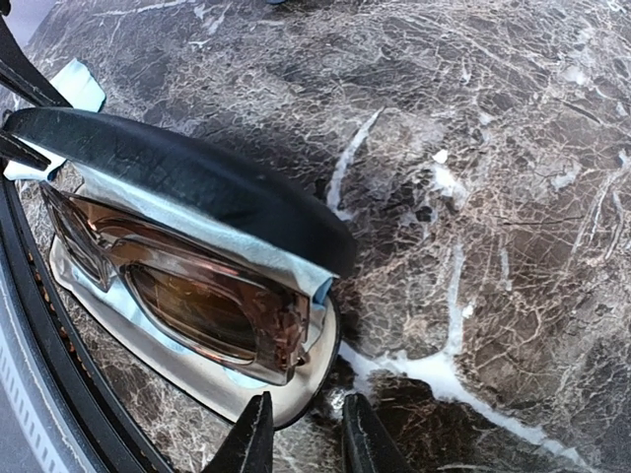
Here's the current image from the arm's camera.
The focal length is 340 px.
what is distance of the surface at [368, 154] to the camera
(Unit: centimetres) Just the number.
12.3
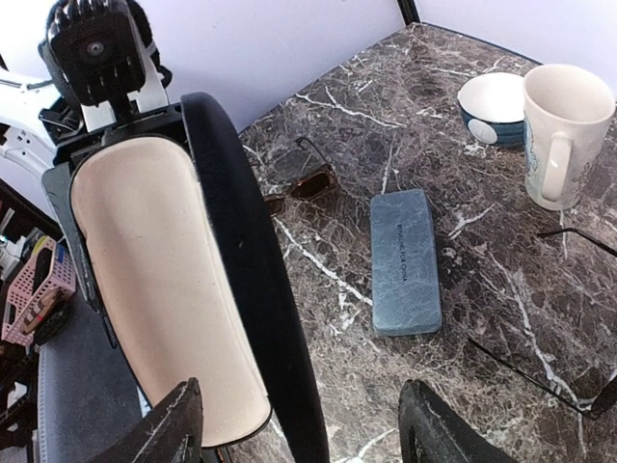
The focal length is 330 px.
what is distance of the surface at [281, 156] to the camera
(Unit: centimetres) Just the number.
56.1
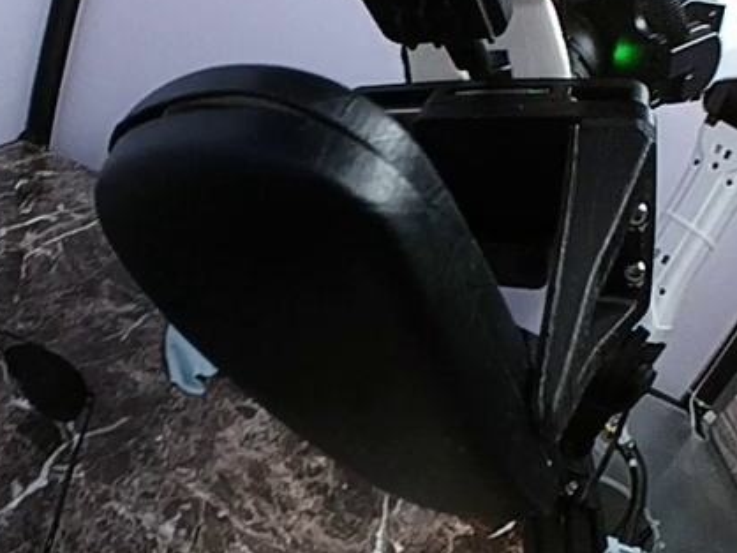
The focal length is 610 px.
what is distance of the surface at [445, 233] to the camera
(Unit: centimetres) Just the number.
8.2
